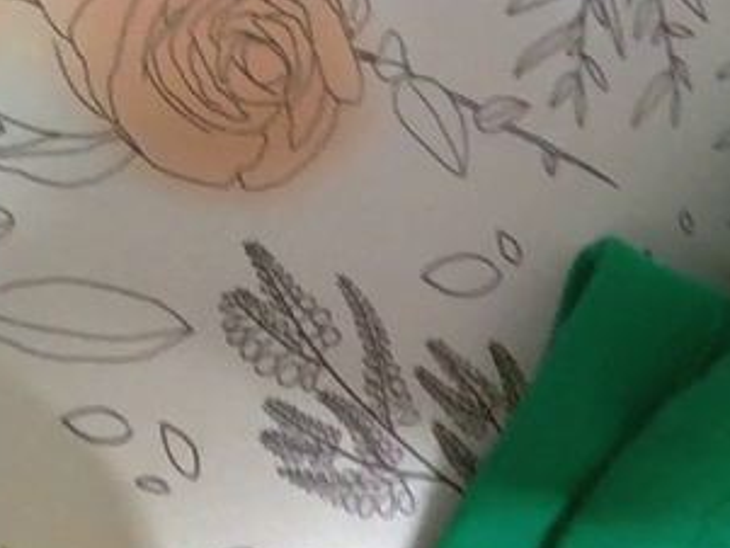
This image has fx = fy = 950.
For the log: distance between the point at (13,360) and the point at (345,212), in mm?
37 millimetres
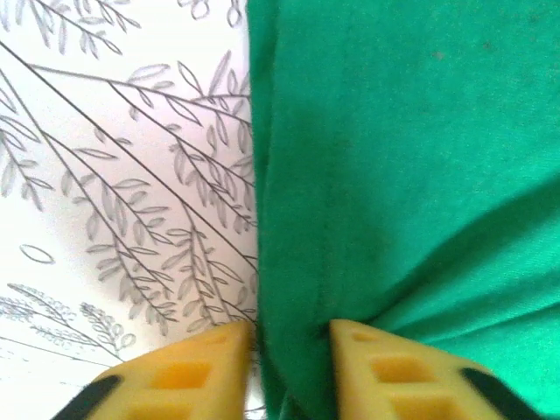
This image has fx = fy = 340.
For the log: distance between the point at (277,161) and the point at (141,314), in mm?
55 millimetres
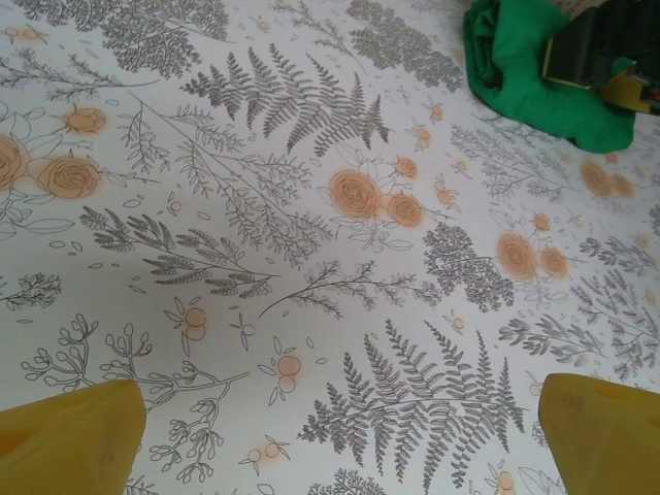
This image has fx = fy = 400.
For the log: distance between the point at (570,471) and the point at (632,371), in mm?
319 millimetres
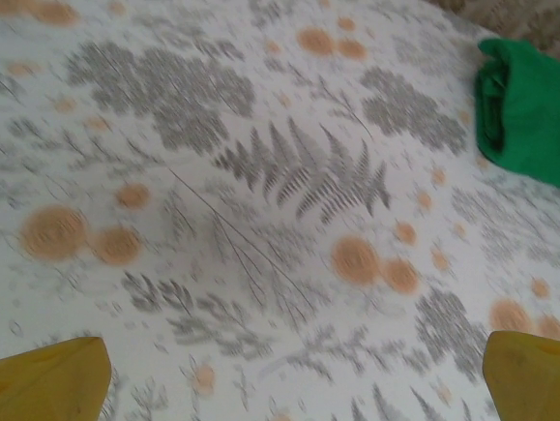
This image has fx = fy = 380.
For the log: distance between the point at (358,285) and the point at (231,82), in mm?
210 millimetres
